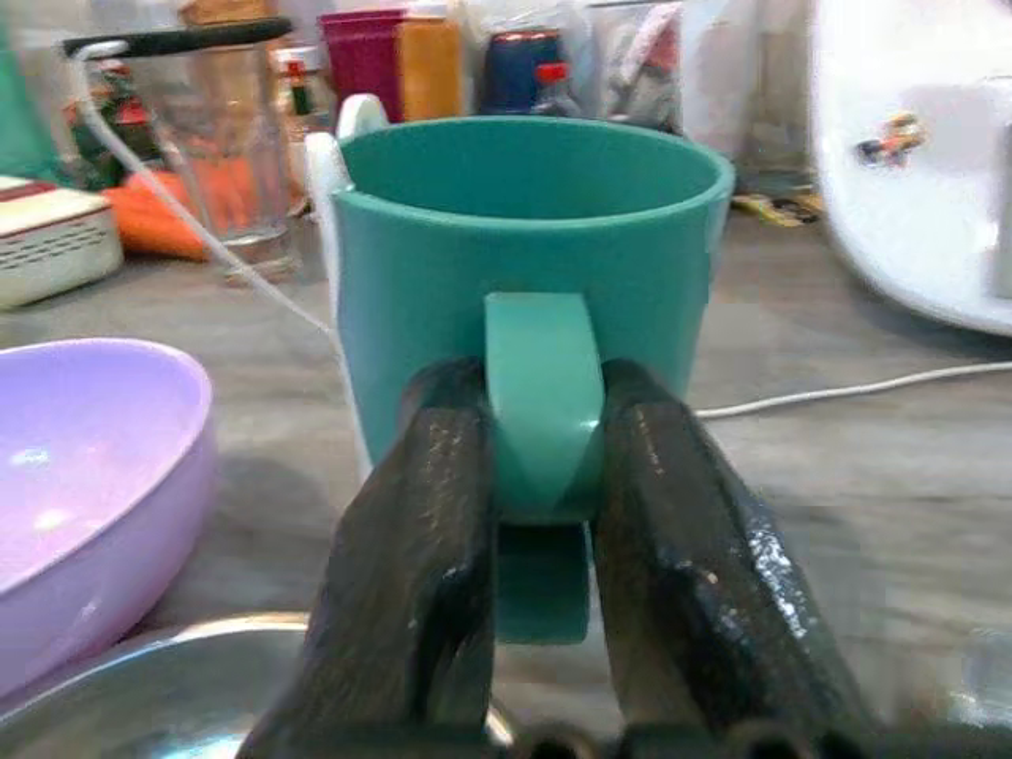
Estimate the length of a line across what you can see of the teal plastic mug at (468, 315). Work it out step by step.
Real span ≈ 7.0 cm
Edges: (338, 292), (693, 356)
Span in pixels = sqrt((693 - 338)^2 + (356 - 292)^2) = 361 px
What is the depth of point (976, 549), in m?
0.202
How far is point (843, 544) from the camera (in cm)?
20.8
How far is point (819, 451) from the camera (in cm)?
25.1
